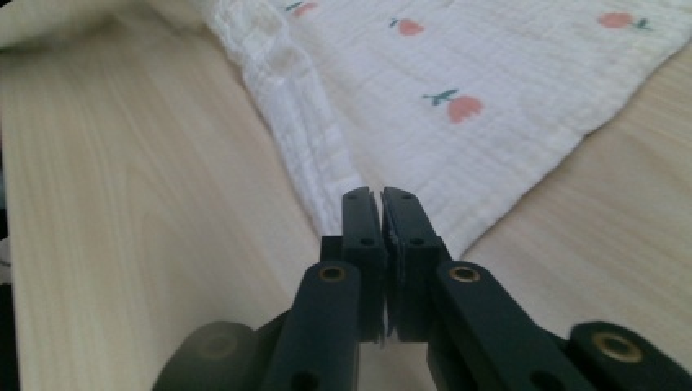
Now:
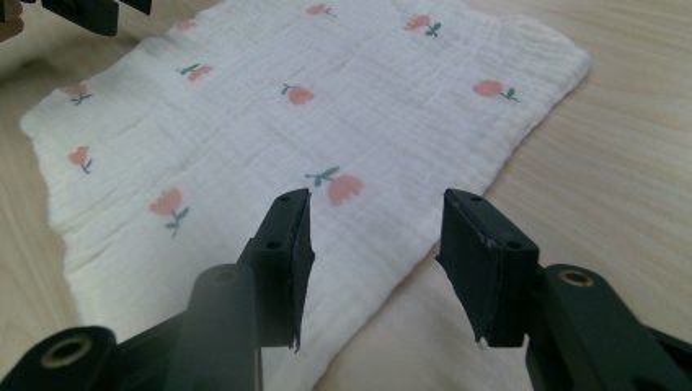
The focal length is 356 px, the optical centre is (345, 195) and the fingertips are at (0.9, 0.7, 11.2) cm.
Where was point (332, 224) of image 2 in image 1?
[453, 139]
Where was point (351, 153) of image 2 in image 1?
[468, 79]
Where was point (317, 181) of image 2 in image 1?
[435, 101]
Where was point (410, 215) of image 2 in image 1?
[536, 132]
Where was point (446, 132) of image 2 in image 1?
[570, 60]
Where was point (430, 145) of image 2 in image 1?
[551, 72]
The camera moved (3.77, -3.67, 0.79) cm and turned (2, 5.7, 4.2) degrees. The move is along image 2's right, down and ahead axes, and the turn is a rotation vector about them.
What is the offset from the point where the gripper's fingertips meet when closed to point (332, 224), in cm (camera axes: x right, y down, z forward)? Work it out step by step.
In image 1: (453, 139)
Lens distortion: small
Corrected for the turn = (453, 139) rotated by (-2, -5.7, -4.2) degrees = (411, 147)
Shift in x = 411 - 332 = 79 px
Pixels from centre = 411 - 345 = 66 px
Depth = (focal length * move right - pixels from centre * move ahead) / shift = (356 * 3.77 - 66 * 0.79) / 79 = (1342.12 - 52.14) / 79 = 1289.98 / 79 = 16.3 cm
Right of the camera = (x - centre x) * depth / focal length = (332 - 345) * 16.3 / 356 = -0.6 cm
Down from the camera = (y - centre y) * depth / focal length = (224 - 195) * 16.3 / 356 = 1.3 cm
From the fingertips = (right, down, depth) - fingertips = (-0.6, 1.3, 16.3) - (0.9, 0.7, 11.2) = (-1.5, 0.6, 5.1) cm
Between the fingers? no
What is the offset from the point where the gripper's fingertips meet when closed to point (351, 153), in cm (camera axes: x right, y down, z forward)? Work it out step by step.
In image 1: (468, 79)
Lens distortion: small
Corrected for the turn = (468, 79) rotated by (-2, -5.7, -4.2) degrees = (421, 88)
Shift in x = 421 - 351 = 70 px
Pixels from centre = 421 - 345 = 76 px
Depth = (focal length * move right - pixels from centre * move ahead) / shift = (356 * 3.77 - 76 * 0.79) / 70 = (1342.12 - 60.04) / 70 = 1282.08 / 70 = 18.3 cm
Right of the camera = (x - centre x) * depth / focal length = (351 - 345) * 18.3 / 356 = 0.3 cm
Down from the camera = (y - centre y) * depth / focal length = (153 - 195) * 18.3 / 356 = -2.2 cm
From the fingertips = (right, down, depth) - fingertips = (0.3, -2.2, 18.3) - (0.9, 0.7, 11.2) = (-0.6, -2.9, 7.1) cm
Between the fingers? no
